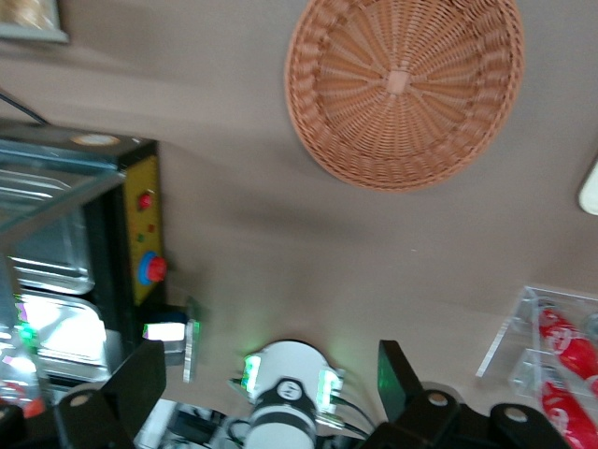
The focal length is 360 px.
lens-to-point [1, 267] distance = 0.334m
lens-to-point [35, 70] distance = 0.554m
lens-to-point [229, 241] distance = 0.645m
lens-to-point [462, 359] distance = 0.699m
lens-to-point [371, 382] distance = 0.751m
